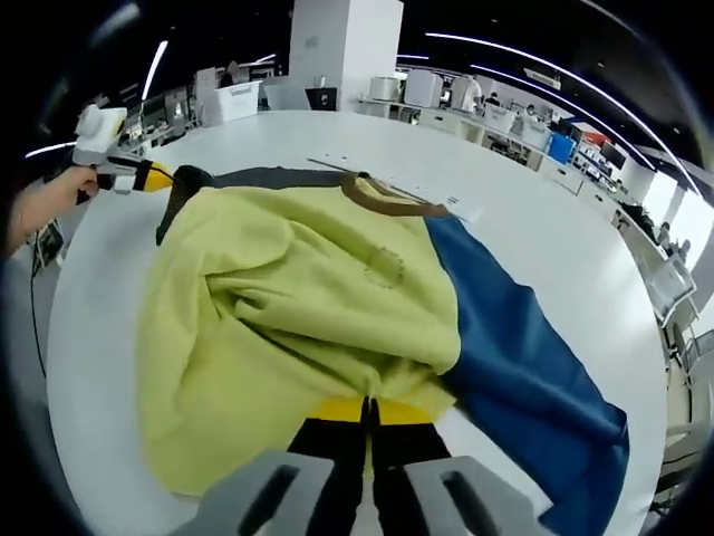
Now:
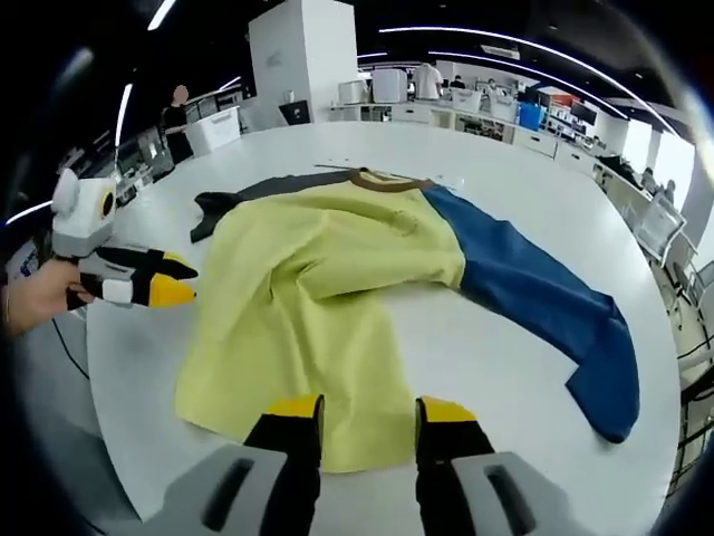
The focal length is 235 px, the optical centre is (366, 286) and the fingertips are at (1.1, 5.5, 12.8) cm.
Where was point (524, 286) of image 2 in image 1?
[526, 399]
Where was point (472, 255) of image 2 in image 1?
[470, 341]
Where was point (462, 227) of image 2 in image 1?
[467, 290]
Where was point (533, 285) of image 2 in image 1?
[538, 398]
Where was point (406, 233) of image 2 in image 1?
[386, 285]
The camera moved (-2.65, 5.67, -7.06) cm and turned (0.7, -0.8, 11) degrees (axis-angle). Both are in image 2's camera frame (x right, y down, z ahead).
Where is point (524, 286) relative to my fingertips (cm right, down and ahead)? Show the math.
Match in image 1: (526, 399)
Lens distortion: too large to triangulate
Estimated depth ≈ 18.0 cm
Right of the camera ≈ 14.5 cm
Down from the camera ≈ 0.0 cm
Offset = (right, down, depth) - fingertips = (14.5, 0.0, 18.0) - (1.1, 5.5, 12.8) = (13.4, -5.5, 5.2) cm
Between the fingers? no
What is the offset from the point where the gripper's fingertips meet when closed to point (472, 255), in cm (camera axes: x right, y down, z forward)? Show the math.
Match in image 1: (470, 341)
Lens distortion: too large to triangulate
Estimated depth ≈ 21.0 cm
Right of the camera ≈ 10.3 cm
Down from the camera ≈ -3.1 cm
Offset = (right, down, depth) - fingertips = (10.3, -3.1, 21.0) - (1.1, 5.5, 12.8) = (9.2, -8.6, 8.2) cm
Between the fingers? no
